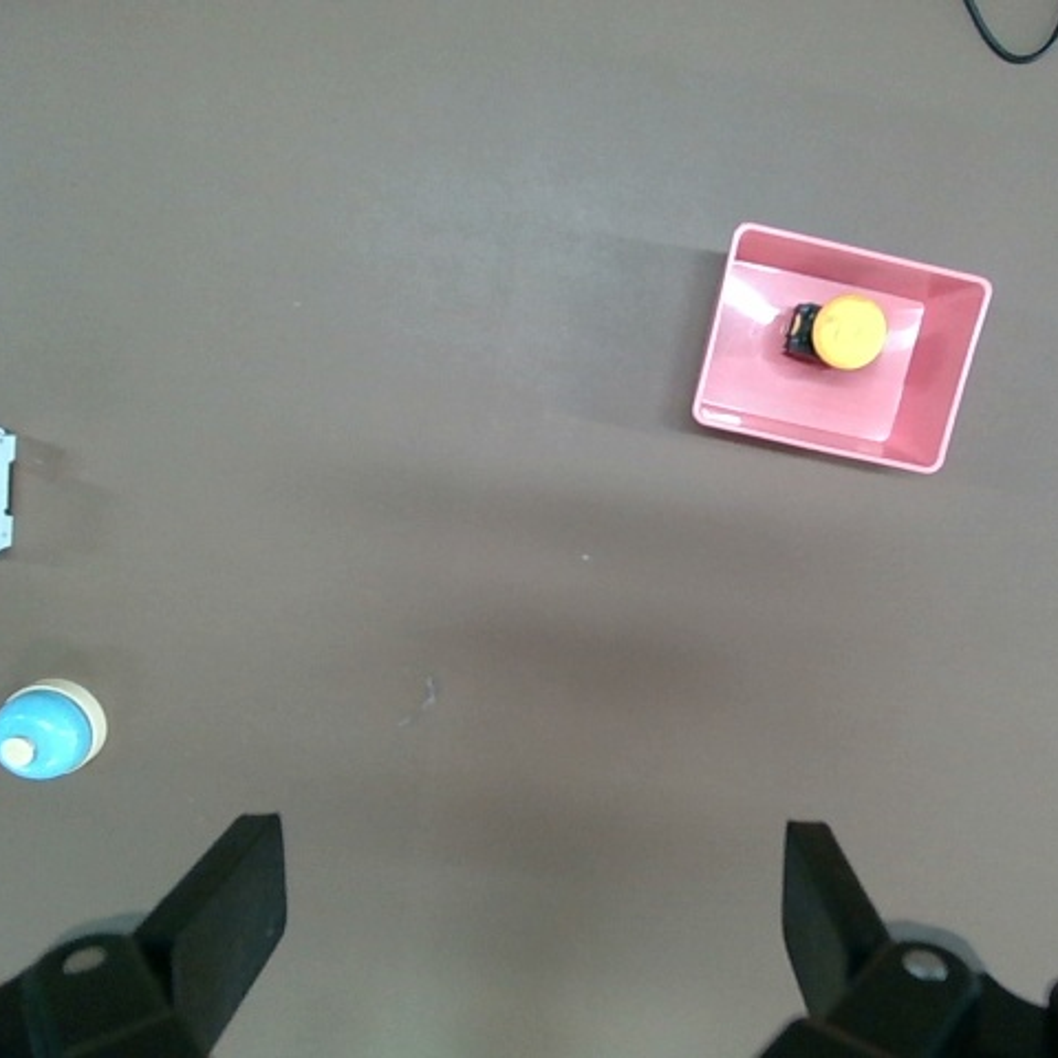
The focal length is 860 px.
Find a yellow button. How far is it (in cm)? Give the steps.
Position in the image: (849, 329)
Endpoints: (812, 331), (887, 331)
Size in pixels = 887 - 812 = 75 px
Real size ~ 4.0 cm
Depth = focal length * real size / size in pixels = 860 * 4.0 / 75 = 45.9 cm
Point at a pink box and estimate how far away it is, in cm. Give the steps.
Position in the image: (884, 413)
Endpoints: (715, 321), (964, 380)
Size in pixels = sqrt((964 - 715)**2 + (380 - 321)**2) = 256 px
Real size ~ 14.9 cm
Depth = focal length * real size / size in pixels = 860 * 14.9 / 256 = 50.1 cm
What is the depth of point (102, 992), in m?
0.096
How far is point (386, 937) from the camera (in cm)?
61.0
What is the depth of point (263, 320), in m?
0.524
